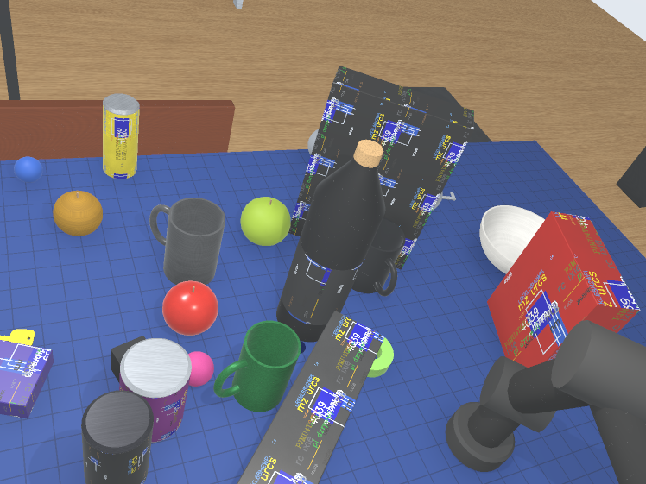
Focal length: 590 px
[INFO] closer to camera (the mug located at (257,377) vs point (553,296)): The mug located at (257,377).
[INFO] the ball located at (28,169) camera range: 89.0cm.
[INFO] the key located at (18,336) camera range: 73.0cm.
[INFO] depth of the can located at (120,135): 90.8cm.
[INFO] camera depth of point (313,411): 55.7cm.
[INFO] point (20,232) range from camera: 84.6cm.
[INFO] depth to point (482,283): 102.0cm.
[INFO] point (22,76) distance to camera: 257.5cm.
